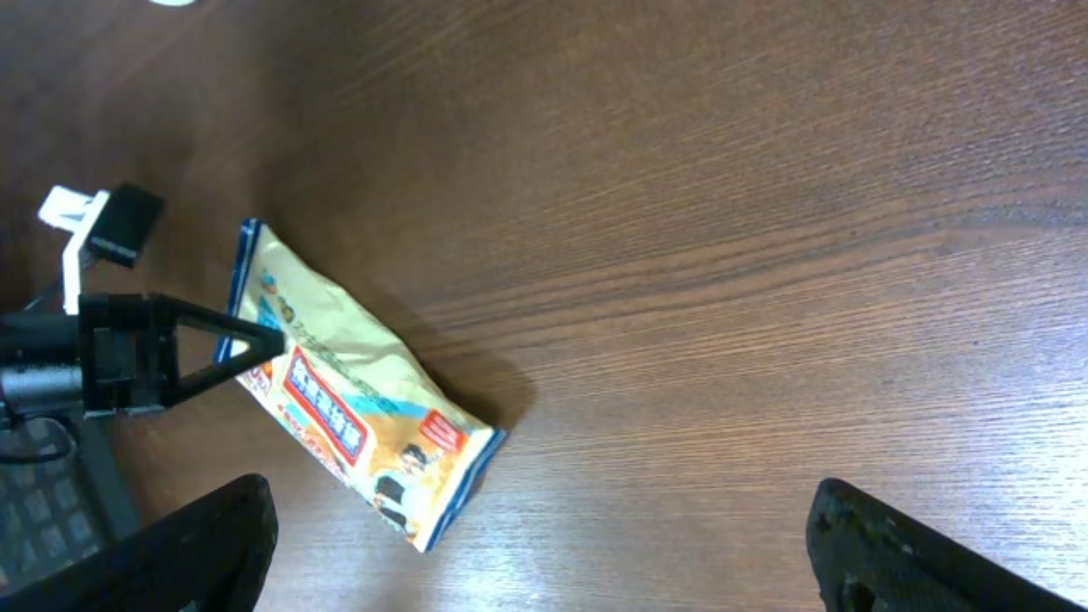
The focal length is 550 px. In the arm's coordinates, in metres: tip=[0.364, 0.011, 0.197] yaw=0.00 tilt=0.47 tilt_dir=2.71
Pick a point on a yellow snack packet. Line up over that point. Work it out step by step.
Yellow snack packet: pixel (345, 390)
Where the gripper would land: (711, 286)
Offset right in the picture ~ -0.234 m
Offset up in the picture ~ -0.092 m
Picture right, in the arm's axes = (cos(yaw), sin(yaw)) = (cos(0.00), sin(0.00)) = (1.000, 0.000)
Picture up, in the arm's axes = (-sin(yaw), cos(yaw)) = (0.000, 1.000)
Move = offset right * picture right + offset up * picture up = -0.234 * (1.000, 0.000) + (-0.092) * (0.000, 1.000) = (-0.234, -0.092) m
Target = tip + move = (0.364, 0.011) + (-0.234, -0.092) = (0.130, -0.081) m
Distance to move = sqrt((-0.234)**2 + (-0.092)**2) = 0.251 m
Lined up before the move (within 0.02 m)? 0.251 >= 0.02, so no
